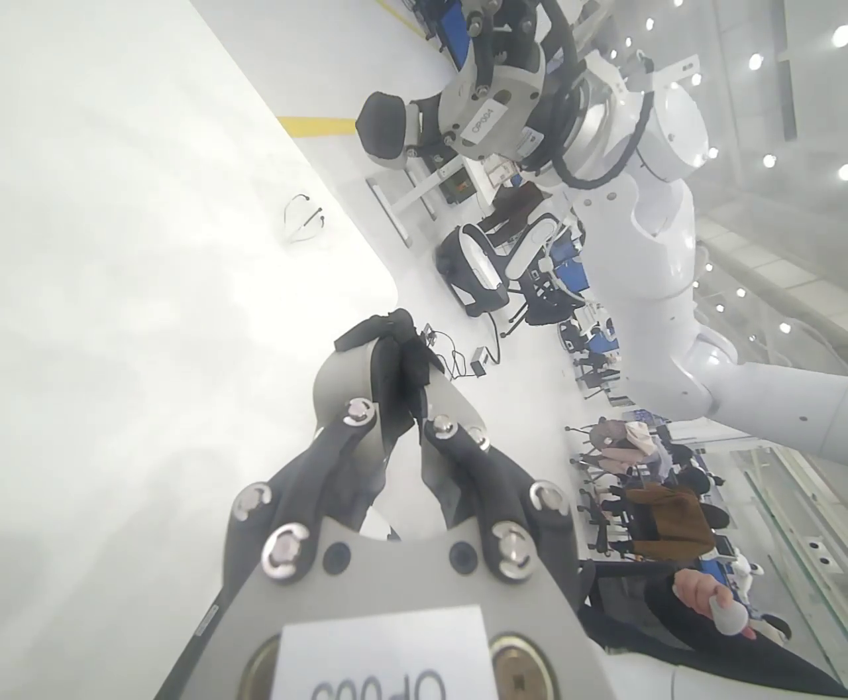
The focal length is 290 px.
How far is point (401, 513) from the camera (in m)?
1.277
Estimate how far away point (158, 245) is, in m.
0.255
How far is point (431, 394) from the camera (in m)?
0.105
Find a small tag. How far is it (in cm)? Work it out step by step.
Position in the image: (425, 655)
Edge pixels: (279, 652), (488, 652)
Apparent size = 488 - 279 = 209 px
Physical size ≈ 3.3 cm
Depth = focal length × physical size / apparent size = 290 × 3.3 / 209 = 4.6 cm
